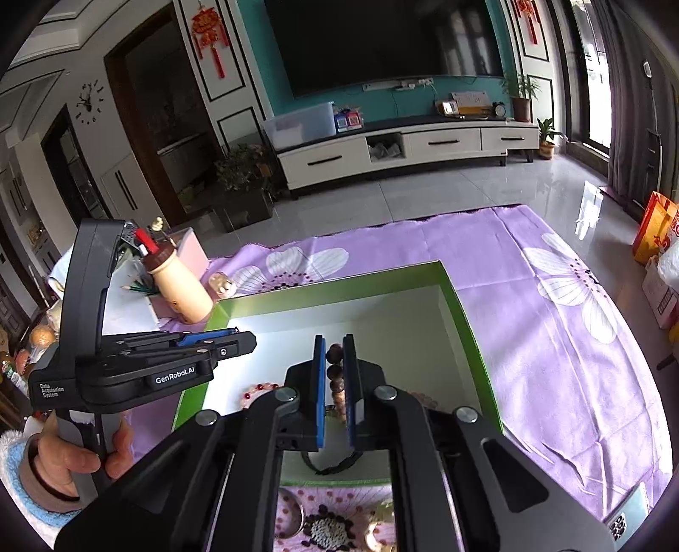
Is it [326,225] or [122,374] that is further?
[326,225]

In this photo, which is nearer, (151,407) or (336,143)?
(151,407)

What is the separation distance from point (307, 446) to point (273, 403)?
0.017 meters

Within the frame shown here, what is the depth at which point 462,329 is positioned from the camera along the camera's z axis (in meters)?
0.214

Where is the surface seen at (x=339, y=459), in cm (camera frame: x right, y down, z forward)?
(0.4, 16.9, 19.8)

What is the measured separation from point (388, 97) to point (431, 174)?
0.676m

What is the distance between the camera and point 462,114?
4.992 ft

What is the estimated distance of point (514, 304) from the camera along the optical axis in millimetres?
274

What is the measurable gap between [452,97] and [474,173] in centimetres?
65.7

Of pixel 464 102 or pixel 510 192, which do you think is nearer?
pixel 510 192

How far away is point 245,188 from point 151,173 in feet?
4.100

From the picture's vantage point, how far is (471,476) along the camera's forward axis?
0.147 ft

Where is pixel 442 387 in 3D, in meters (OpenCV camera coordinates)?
(0.107, 0.111, 0.229)

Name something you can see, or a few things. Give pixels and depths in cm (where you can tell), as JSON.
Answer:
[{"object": "brown wooden bead bracelet", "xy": [334, 370]}, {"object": "red-and-white bead bracelet", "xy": [259, 389]}, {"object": "brown lid", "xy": [160, 256], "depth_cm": 33.1}]

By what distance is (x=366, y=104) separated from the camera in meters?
1.631

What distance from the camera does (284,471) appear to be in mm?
198

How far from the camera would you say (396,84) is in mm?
1506

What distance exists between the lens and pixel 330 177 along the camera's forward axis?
67.69 inches
